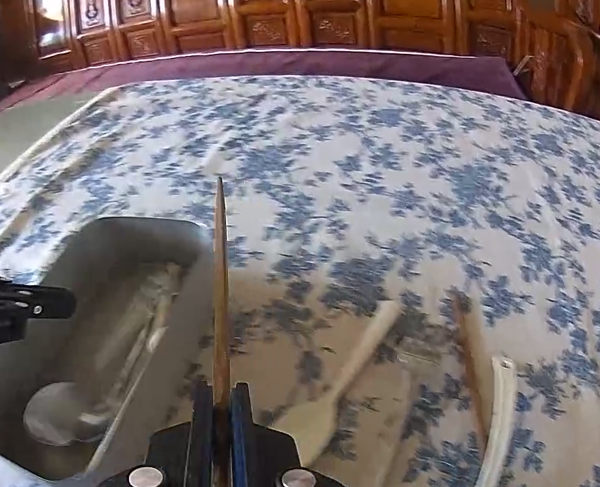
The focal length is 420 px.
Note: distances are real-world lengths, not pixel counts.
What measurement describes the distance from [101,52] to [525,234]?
1628 millimetres

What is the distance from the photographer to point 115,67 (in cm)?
135.0

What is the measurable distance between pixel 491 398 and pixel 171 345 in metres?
0.211

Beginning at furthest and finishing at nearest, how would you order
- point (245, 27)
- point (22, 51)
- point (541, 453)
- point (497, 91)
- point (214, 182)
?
point (22, 51) → point (245, 27) → point (497, 91) → point (214, 182) → point (541, 453)

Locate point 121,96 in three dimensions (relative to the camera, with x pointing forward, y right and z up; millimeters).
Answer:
(716, -325, 290)

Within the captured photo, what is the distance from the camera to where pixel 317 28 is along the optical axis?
1208 millimetres

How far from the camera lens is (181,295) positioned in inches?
9.91

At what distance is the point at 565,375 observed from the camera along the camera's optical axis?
25.0 cm

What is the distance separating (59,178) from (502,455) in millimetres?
569

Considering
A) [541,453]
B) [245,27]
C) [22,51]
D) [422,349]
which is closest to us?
[541,453]

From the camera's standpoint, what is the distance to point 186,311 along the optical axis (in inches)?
10.16

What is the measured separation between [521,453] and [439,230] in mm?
208

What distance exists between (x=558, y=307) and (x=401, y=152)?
251mm

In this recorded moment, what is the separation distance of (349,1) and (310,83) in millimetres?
700

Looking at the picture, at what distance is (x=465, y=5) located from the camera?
1042mm

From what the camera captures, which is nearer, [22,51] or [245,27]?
[245,27]

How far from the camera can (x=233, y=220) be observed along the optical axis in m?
0.395

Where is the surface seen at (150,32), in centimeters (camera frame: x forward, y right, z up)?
(133.9, -50.5, 79.4)

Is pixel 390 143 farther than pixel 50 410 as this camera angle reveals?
Yes

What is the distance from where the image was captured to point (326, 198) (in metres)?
0.406

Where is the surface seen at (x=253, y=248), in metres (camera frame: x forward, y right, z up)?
(0.363, -0.040, -0.004)

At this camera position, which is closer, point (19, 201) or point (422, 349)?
point (422, 349)

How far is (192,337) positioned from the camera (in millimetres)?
273
